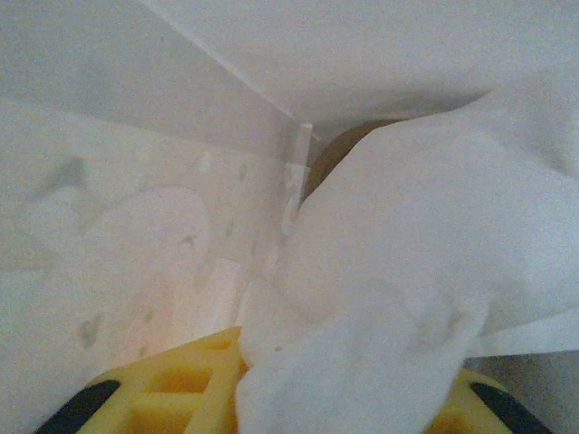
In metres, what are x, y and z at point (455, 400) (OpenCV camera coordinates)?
(0.028, 0.031, 0.059)

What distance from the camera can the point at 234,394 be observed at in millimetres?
63

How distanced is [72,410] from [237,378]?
0.089 ft

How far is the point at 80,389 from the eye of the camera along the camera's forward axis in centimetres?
6.4

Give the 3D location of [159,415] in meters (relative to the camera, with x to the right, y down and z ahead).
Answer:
(-0.022, 0.033, 0.059)

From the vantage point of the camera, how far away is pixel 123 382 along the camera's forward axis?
6.4 centimetres

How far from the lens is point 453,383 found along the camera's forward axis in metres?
0.06

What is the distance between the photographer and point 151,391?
0.07 m

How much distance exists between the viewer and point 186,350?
0.08m

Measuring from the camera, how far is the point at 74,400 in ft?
0.19

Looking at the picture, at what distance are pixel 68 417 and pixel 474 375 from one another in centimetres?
7.1

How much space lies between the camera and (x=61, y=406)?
61 mm

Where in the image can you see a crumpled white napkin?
(407, 272)
